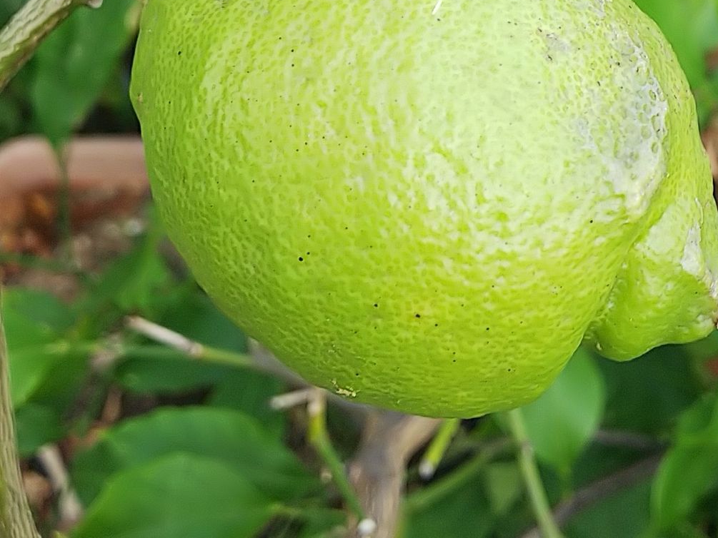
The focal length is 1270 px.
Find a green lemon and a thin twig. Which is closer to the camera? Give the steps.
Green lemon: at (423, 151), depth: about 16.9 cm
Thin twig: at (190, 344), depth: about 24.9 cm
Compare the depths: 16.9 < 24.9
Closer: green lemon
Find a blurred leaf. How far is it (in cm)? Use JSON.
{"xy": [197, 442], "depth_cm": 27.7}
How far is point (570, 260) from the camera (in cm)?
17.3
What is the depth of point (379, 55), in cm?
17.0
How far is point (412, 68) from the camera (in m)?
0.17
